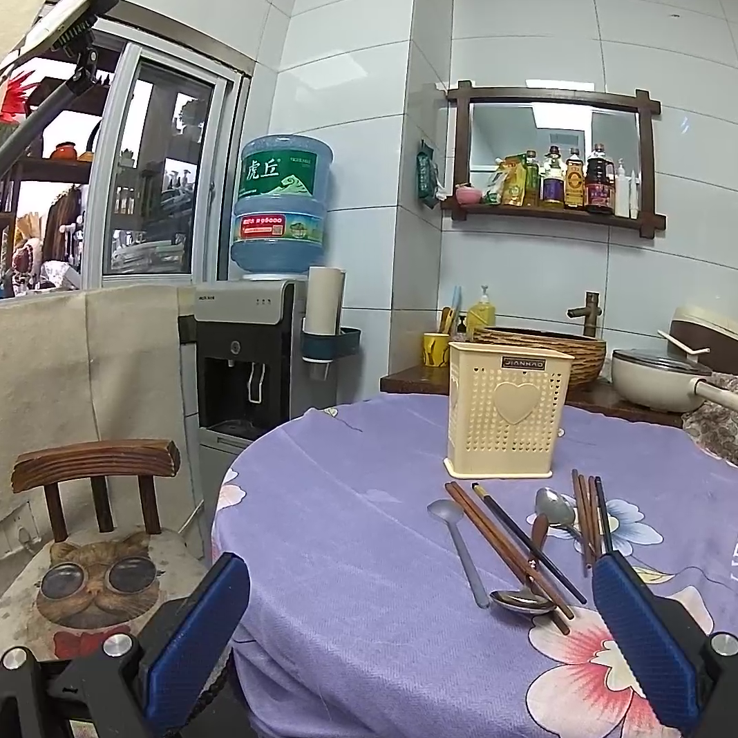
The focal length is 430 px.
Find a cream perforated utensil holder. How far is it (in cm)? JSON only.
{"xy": [510, 420], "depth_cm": 48.9}
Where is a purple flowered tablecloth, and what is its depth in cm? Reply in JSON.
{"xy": [349, 579], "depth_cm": 30.5}
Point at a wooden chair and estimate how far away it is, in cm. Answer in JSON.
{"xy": [95, 559], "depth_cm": 40.9}
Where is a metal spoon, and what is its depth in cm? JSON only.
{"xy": [523, 600], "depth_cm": 26.5}
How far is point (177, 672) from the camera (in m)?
0.065
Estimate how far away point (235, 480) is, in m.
0.454
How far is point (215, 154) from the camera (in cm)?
97.3
